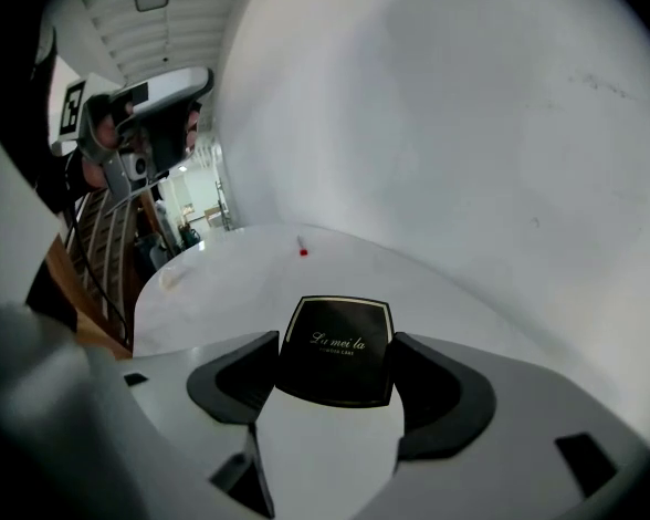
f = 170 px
Q1. So how far away from us is point (315, 263) in this picture? (in millimeters)
A1. 360

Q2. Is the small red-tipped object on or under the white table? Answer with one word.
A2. On

Q3. Find the distance between point (320, 153) and the camera. (in millimeters)
A3. 415

Q4. Does point (400, 247) or point (244, 186) sit farther from the camera?
A4. point (244, 186)

Q5. Could you estimate how far the square compact near (337, 363) is from the camera? (in millimeters)
A5. 93

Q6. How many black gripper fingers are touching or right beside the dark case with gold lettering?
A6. There are two black gripper fingers beside it.

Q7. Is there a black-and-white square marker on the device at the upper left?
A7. Yes, there is a black-and-white square marker on that device.

